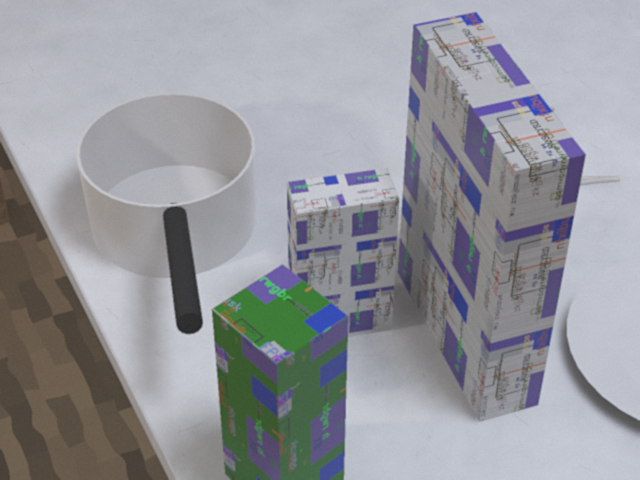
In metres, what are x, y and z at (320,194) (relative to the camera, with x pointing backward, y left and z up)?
(-1.077, 0.000, 0.038)

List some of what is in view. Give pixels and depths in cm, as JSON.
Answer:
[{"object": "box", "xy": [281, 381], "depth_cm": 90.9}]

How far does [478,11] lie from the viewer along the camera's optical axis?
156.4 cm

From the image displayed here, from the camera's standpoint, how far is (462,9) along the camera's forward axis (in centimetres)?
156.7

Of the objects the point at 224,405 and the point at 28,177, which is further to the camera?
the point at 28,177

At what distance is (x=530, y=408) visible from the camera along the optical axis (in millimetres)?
1122

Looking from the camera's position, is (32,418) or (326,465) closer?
(326,465)

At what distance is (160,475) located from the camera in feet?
6.736

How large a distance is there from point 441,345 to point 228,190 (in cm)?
24.2

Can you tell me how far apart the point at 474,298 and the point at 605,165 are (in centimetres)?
37.4

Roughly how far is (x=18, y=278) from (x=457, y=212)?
1.487 meters

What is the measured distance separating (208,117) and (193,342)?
24.9 cm

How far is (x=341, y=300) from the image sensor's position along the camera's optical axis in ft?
3.756

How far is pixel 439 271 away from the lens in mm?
1121

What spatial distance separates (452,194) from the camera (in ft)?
3.430

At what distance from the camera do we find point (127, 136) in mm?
1304

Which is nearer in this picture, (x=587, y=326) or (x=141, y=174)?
(x=587, y=326)

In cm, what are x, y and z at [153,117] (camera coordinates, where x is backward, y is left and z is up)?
(-130.3, 16.9, 12.4)
